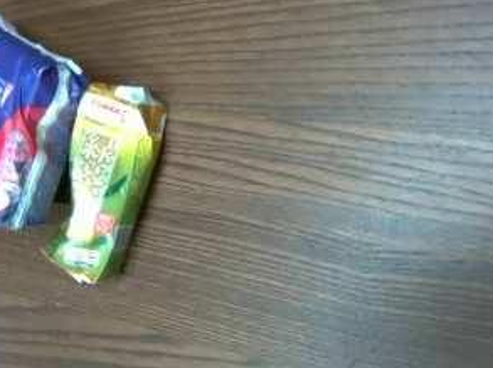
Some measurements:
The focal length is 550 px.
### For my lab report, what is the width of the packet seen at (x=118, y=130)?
Something like 5.2 cm.

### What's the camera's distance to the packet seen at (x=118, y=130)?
It's 37.7 cm away.

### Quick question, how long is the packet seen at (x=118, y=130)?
It measures roughly 13.9 cm.

